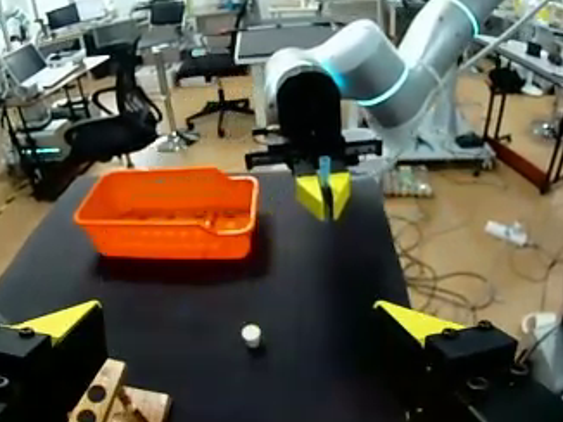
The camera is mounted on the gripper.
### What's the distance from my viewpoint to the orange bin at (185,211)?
0.675 m.

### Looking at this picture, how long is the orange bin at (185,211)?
0.316 m.

